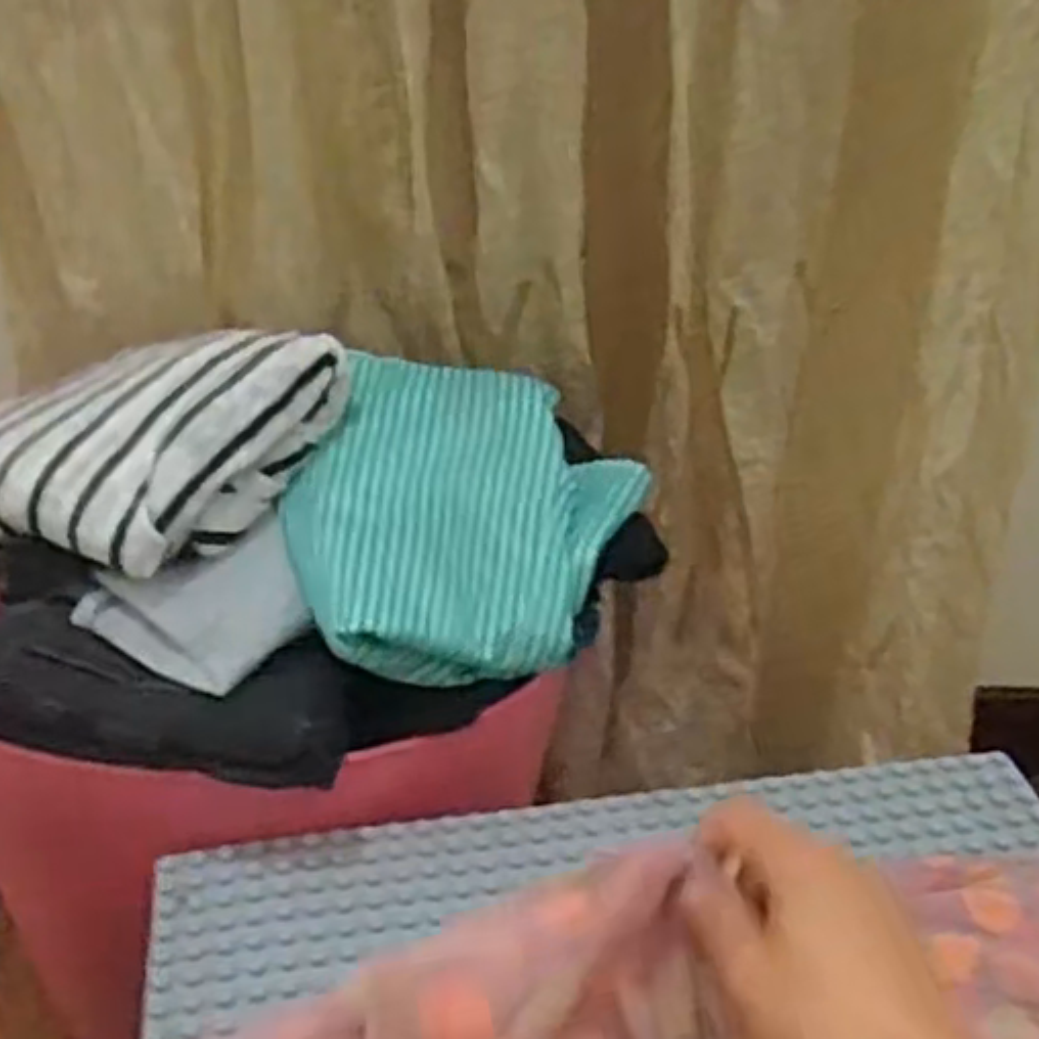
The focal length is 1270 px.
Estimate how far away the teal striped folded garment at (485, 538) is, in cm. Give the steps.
Opposite edges: (280, 498), (591, 629)
True size ≈ 20.1 cm
Apparent size = √((591 - 280)² + (629 - 498)²) = 337 px
Distance from the camera = focal length × true size / apparent size = 1270 × 20.1 / 337 = 75.7 cm
